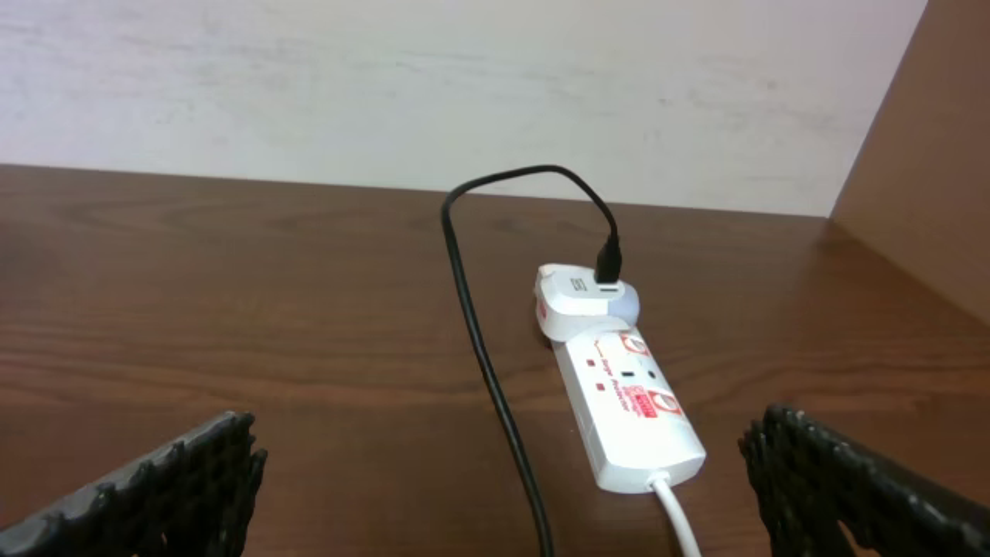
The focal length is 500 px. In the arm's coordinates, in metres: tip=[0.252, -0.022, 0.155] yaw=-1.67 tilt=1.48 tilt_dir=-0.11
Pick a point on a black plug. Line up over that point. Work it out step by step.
Black plug: at (610, 256)
Going straight down, the gripper lands: below the picture
Offset right in the picture ≈ 0.090 m
Offset up in the picture ≈ 0.254 m
Picture right, in the arm's axes = (cos(yaw), sin(yaw)) = (cos(-1.67), sin(-1.67)) = (-0.099, -0.995)
Picture up, in the arm's axes = (-sin(yaw), cos(yaw)) = (0.995, -0.099)
Move = offset right × picture right + offset up × picture up = 0.090 × (-0.099, -0.995) + 0.254 × (0.995, -0.099) = (0.244, -0.115) m
New position = tip + move = (0.252, -0.022) + (0.244, -0.115) = (0.496, -0.137) m
Length of the move = √(0.244² + (-0.115)²) = 0.270 m
Already lined up (within 0.02 m)? 0.270 ≥ 0.02, so no
